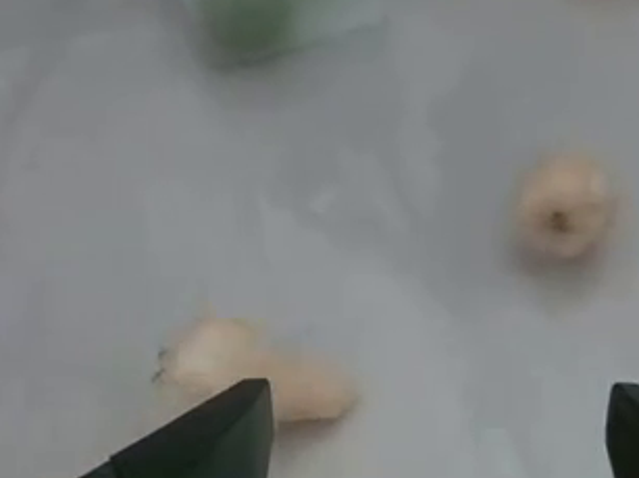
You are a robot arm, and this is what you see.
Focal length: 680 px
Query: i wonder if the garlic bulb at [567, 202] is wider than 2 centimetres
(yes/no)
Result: Yes.
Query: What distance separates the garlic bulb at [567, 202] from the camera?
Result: 25.5 centimetres.
